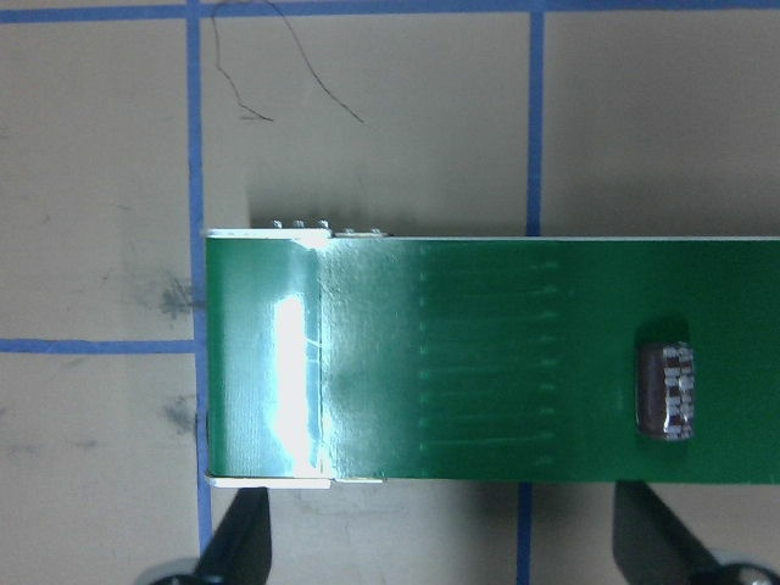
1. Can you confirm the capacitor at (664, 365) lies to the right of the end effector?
Yes
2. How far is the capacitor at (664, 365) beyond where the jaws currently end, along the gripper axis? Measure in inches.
6.7 inches
